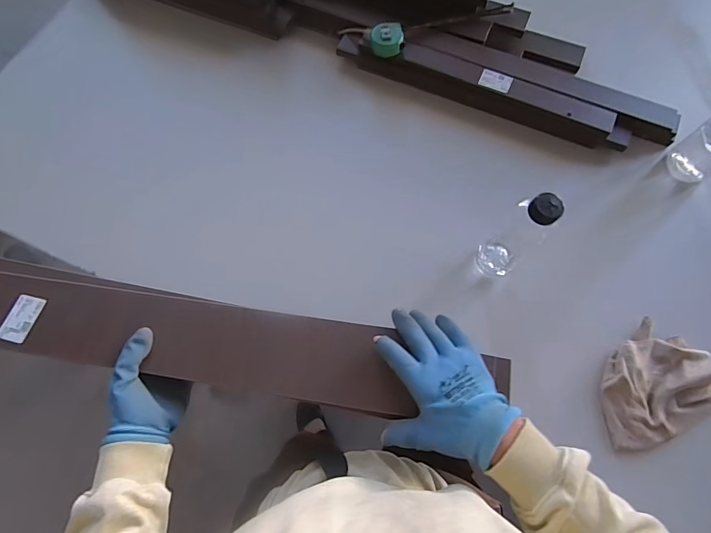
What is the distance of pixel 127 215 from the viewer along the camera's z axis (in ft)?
2.643

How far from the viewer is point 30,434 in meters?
1.476

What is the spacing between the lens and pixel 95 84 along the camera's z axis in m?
0.802

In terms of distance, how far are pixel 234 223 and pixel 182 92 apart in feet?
0.986

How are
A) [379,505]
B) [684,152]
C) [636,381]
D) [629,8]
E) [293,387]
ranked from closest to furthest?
[379,505]
[293,387]
[636,381]
[684,152]
[629,8]

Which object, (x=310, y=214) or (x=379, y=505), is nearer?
(x=379, y=505)

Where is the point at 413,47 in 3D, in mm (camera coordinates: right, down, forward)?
(121, -463, 789)

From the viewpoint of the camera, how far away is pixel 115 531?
375mm

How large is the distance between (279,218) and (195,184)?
194mm

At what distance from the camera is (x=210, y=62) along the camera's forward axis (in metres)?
0.848

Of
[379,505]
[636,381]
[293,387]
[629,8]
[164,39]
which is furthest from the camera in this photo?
[629,8]

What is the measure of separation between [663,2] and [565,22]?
0.776 feet

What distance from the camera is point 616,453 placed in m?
0.595

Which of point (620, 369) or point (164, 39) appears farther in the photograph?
point (164, 39)

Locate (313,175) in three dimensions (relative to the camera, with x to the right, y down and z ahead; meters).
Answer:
(-0.092, -0.203, 0.842)

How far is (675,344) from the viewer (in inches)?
24.85

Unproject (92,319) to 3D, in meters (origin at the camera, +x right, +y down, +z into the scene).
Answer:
(-0.350, 0.070, 0.516)

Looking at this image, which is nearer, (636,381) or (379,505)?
(379,505)

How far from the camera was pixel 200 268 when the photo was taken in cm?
83.4

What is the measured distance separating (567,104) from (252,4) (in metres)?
0.705

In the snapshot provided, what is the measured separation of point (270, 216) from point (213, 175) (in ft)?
0.503

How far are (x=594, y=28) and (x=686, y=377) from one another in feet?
3.210

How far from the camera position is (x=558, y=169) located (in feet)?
2.461
